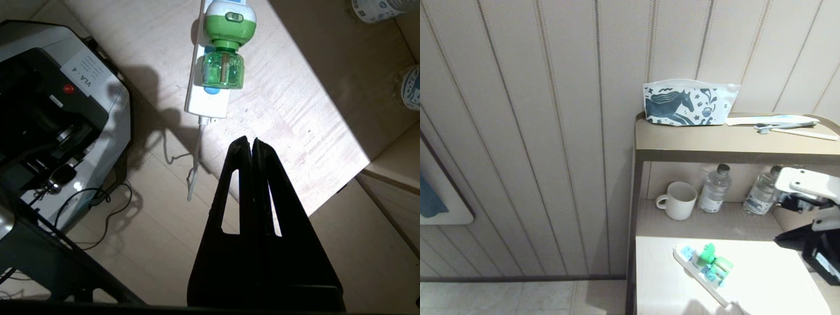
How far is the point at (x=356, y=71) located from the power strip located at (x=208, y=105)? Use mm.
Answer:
243
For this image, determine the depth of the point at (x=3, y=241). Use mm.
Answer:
306
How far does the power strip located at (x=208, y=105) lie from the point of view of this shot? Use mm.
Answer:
387
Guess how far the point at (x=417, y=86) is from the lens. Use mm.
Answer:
397
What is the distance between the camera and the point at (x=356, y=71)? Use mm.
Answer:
430
